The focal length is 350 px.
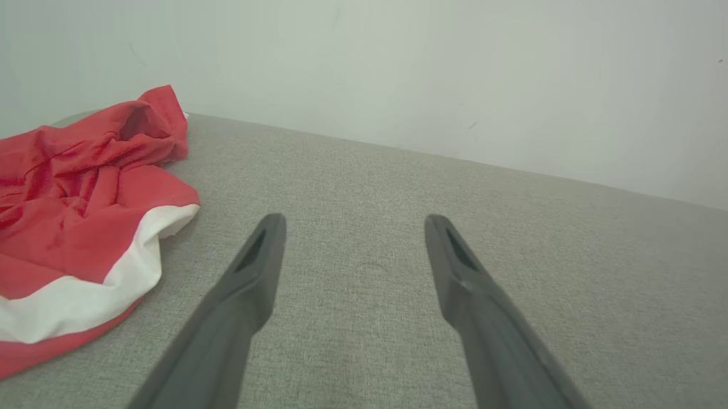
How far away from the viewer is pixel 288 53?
55.4 centimetres

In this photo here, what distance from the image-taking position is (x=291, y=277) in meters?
0.22

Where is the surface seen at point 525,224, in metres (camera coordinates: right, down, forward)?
(0.149, 0.019, 0.327)

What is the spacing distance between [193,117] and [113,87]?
27.6cm

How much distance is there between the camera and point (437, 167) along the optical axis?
1.352 feet

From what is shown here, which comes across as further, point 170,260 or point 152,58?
point 152,58

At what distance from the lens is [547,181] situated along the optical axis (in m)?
0.44

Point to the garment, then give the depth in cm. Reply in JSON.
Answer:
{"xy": [27, 229], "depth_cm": 19.8}

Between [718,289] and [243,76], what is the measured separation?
643 mm

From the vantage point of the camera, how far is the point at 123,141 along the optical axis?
247 millimetres

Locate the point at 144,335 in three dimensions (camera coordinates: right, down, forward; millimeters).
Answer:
(-116, 69, 172)

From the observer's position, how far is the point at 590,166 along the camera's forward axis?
2.222 feet

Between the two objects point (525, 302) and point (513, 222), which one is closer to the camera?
point (525, 302)

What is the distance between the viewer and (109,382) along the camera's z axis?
0.15m

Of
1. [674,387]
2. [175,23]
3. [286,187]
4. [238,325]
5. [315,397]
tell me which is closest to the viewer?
[238,325]

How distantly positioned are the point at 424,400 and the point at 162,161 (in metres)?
0.28

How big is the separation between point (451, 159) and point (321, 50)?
283mm

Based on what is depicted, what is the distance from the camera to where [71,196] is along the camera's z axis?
0.23m
